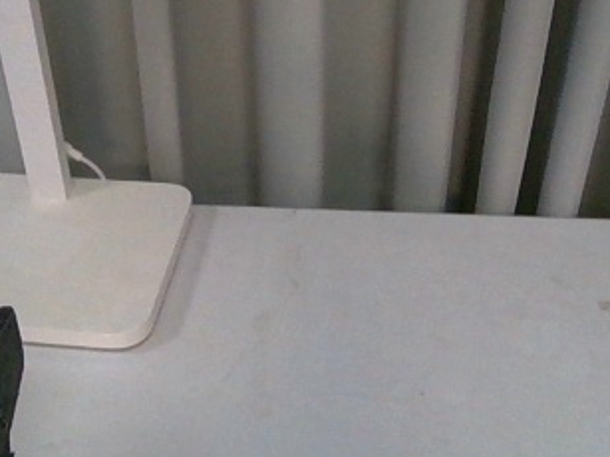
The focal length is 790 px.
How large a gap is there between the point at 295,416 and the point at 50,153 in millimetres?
253

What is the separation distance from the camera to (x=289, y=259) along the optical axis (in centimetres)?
54.5

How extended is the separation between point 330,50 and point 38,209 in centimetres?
24.2

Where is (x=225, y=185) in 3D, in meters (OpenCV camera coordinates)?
(-0.067, -0.037, 0.665)

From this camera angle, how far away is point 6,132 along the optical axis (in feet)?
1.999

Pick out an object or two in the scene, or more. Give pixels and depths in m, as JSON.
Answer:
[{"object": "white desk lamp", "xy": [16, 263], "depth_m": 0.510}]

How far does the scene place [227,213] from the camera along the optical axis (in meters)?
0.590

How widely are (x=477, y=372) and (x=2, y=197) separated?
0.354 m

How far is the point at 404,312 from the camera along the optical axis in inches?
19.79

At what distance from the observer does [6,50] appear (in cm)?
49.1

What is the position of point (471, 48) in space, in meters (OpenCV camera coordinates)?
(0.119, -0.129, 0.563)

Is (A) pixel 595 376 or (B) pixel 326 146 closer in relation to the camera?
(A) pixel 595 376

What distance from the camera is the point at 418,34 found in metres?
0.546

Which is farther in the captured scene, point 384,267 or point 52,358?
point 384,267

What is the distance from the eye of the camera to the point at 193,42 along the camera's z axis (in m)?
0.588

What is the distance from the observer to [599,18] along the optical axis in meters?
0.510

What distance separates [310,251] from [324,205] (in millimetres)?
106

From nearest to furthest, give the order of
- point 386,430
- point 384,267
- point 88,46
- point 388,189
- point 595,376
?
point 386,430 < point 595,376 < point 384,267 < point 88,46 < point 388,189
